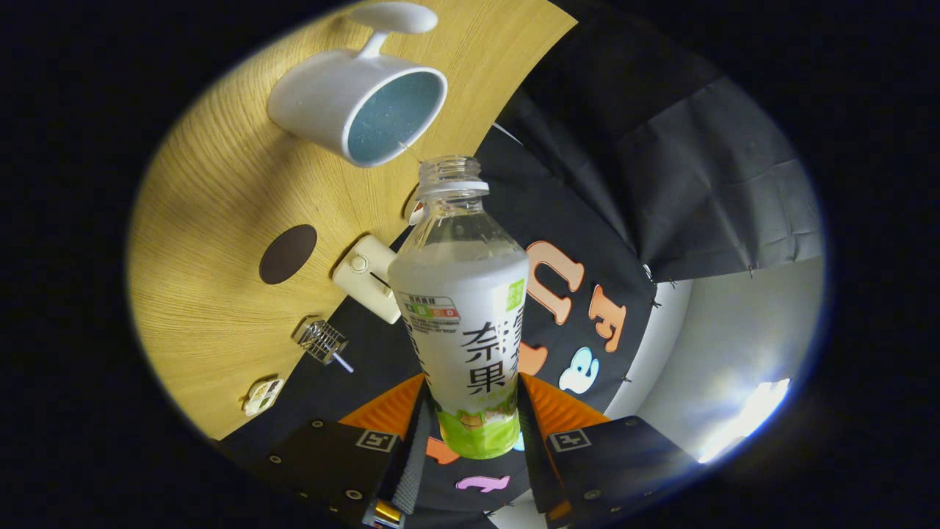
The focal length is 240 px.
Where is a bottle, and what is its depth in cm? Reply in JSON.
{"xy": [458, 269], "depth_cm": 7.6}
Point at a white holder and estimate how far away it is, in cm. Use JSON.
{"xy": [367, 259], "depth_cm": 38.6}
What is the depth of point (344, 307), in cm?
57.1
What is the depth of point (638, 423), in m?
0.06
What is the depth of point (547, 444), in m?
0.06
